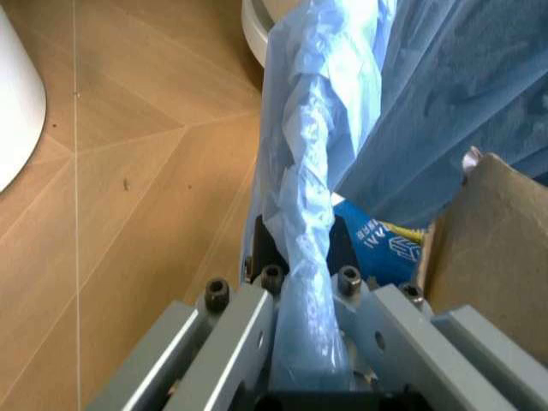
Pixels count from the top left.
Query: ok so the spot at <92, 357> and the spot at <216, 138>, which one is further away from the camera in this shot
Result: the spot at <216, 138>
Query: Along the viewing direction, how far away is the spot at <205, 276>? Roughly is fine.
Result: around 45 centimetres
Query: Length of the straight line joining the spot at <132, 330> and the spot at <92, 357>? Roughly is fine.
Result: around 6 centimetres
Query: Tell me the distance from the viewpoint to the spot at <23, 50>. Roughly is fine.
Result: around 49 centimetres
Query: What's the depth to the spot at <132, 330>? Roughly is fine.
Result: around 41 centimetres
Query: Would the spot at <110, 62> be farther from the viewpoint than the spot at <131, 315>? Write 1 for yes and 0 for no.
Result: 1
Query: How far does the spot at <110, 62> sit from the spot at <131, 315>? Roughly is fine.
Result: around 42 centimetres
